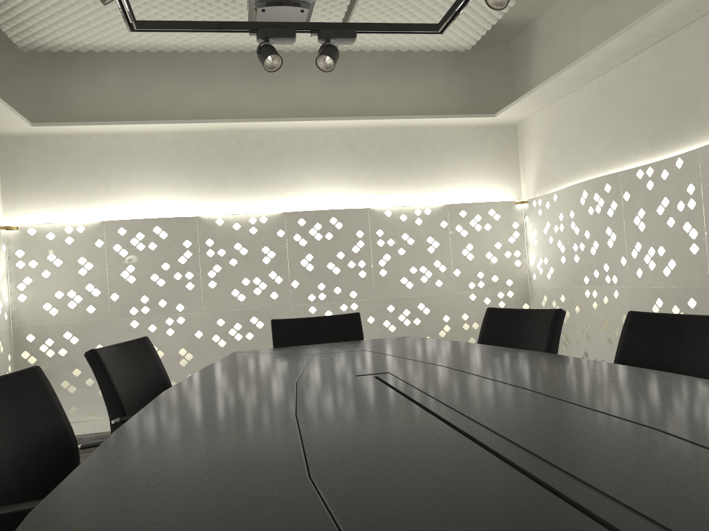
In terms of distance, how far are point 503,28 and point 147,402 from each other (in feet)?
12.3

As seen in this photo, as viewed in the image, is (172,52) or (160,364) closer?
(160,364)

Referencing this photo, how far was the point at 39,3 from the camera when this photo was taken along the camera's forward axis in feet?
10.7

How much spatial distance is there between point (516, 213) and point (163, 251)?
8.40ft

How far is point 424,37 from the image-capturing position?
4139 millimetres

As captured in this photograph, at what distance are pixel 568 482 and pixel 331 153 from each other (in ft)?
12.9

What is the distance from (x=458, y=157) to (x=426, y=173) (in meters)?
0.28

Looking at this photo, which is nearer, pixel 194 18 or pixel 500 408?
pixel 500 408

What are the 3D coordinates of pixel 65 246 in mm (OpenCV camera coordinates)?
(-1886, -124, 4006)

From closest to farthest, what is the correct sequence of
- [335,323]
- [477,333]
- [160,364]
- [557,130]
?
[160,364] → [335,323] → [557,130] → [477,333]

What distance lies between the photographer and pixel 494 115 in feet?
14.8

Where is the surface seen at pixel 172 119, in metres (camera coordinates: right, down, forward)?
(-1.27, -1.02, 4.29)

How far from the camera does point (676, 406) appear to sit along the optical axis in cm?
105

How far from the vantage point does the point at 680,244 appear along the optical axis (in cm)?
301

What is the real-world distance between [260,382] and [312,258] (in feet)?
8.81

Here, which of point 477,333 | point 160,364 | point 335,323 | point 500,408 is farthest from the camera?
point 477,333

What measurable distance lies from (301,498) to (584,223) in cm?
347

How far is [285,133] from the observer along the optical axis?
4.44m

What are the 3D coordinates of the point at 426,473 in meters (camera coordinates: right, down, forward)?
(0.09, 0.27, 0.79)

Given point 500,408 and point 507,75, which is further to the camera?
point 507,75

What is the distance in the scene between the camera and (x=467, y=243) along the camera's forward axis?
452 centimetres

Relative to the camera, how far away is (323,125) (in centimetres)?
439

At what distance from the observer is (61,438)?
57.7 inches
